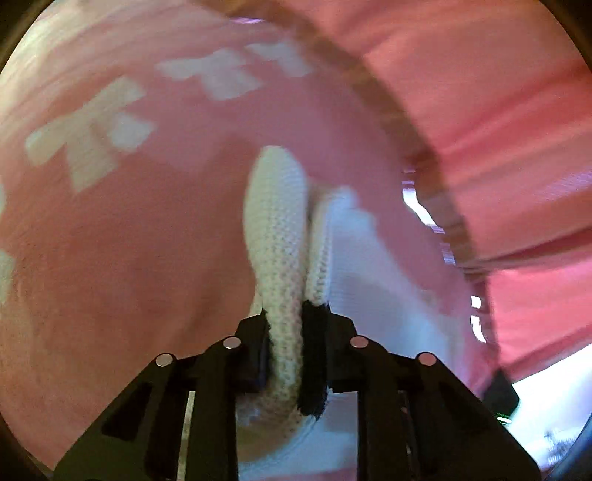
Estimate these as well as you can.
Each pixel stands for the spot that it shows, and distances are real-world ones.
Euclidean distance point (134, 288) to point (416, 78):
0.426 m
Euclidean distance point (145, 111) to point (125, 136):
0.032 m
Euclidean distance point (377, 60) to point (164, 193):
0.349 m
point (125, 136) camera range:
0.134 m
